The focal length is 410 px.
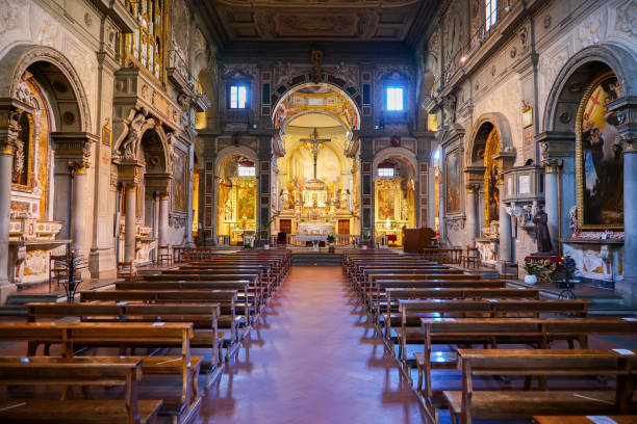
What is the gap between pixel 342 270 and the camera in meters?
15.1

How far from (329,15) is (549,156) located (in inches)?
588

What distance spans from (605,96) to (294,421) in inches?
368

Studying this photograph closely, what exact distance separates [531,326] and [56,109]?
1082cm

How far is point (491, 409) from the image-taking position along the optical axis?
2.43 meters

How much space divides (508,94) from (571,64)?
10.8 ft

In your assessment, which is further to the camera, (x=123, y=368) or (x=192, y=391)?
(x=192, y=391)

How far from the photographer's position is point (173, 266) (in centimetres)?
1344

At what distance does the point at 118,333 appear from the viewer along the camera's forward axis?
3.23 meters

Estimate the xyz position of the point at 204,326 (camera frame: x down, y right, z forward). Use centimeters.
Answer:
(153, -152, 549)

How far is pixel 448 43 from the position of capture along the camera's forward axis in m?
18.2

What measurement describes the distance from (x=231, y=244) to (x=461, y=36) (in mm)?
17567

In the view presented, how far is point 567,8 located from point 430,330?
953 centimetres

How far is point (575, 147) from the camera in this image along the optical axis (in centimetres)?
968

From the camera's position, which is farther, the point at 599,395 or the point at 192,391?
the point at 192,391

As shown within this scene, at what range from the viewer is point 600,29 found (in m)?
8.33

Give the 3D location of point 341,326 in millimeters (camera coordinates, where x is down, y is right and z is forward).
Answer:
(1783, 363, 6383)

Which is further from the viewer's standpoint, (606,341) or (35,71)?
(35,71)

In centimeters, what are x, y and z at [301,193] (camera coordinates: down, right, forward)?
(-146, -137, 3294)

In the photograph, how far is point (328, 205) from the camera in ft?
105

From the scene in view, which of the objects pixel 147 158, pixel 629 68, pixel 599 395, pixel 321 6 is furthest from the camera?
pixel 321 6

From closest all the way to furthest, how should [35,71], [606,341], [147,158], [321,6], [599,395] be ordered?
[599,395]
[606,341]
[35,71]
[147,158]
[321,6]

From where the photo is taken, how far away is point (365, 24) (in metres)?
22.0
